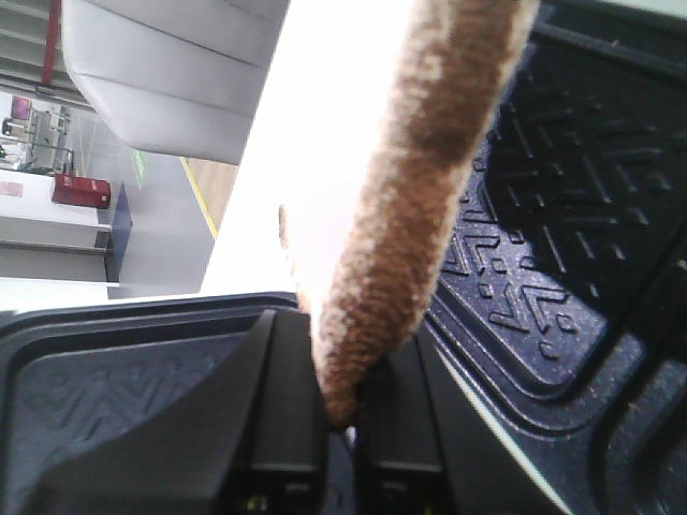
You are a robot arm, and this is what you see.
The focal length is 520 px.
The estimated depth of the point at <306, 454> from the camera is 3 inches.
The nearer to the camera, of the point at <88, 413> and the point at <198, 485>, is the point at <198, 485>.
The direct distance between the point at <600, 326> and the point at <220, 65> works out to 47 inches.
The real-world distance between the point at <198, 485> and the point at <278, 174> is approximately 18 inches.
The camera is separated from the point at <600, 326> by 6 inches.
